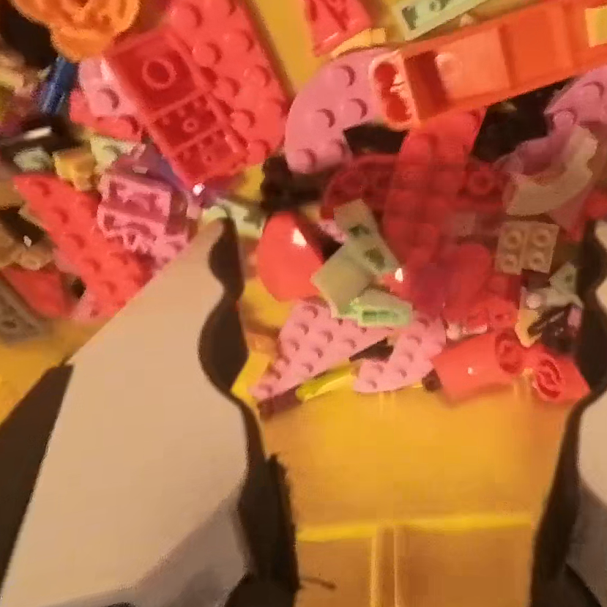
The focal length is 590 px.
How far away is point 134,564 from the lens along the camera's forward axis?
0.225 ft

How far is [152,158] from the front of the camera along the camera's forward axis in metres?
0.148

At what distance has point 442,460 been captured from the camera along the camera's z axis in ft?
0.595

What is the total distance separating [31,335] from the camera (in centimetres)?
19.9

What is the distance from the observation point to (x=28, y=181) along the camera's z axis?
157 millimetres

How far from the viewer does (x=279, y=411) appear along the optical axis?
8.25 inches

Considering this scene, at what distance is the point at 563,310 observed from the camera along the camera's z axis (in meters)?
0.163

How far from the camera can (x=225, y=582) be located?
7.4 cm

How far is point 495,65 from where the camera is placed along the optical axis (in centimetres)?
11.8
